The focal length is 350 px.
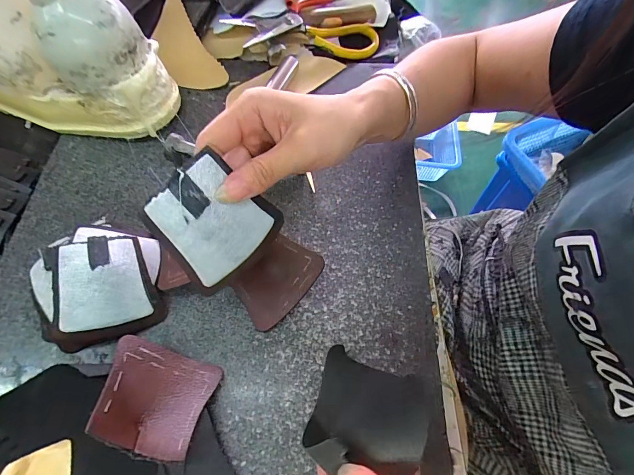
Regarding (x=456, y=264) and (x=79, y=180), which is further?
(x=456, y=264)

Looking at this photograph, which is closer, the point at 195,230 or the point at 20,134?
the point at 195,230

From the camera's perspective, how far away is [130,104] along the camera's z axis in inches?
13.59

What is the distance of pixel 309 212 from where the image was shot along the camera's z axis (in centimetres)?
34.9

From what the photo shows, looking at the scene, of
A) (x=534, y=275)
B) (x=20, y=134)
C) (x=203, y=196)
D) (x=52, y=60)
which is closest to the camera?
(x=203, y=196)

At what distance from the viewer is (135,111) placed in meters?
0.352

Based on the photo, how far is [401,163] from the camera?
38.4 centimetres

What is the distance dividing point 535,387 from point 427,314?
0.356 feet

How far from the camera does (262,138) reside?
23.0cm

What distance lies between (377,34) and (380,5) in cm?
6.4

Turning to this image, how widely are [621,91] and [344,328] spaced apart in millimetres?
252

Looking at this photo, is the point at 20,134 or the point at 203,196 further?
the point at 20,134

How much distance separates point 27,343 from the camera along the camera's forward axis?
28.8 centimetres

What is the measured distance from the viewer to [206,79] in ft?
1.403

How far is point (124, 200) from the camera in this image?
0.352 m

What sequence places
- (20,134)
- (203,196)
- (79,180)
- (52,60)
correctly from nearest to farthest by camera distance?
(203,196), (52,60), (79,180), (20,134)

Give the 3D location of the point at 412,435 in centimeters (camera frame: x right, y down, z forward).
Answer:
(5.9, 12.2, 21.4)

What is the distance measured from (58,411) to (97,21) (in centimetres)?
31.3

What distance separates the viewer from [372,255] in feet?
1.074

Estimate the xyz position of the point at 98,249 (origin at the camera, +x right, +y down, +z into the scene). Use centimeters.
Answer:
(-17.0, 1.0, 26.8)

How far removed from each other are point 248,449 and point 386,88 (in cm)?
29.1

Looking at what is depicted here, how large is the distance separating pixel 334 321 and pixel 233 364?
0.091m

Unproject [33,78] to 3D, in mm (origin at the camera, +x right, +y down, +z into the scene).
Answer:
(-283, -159, 344)
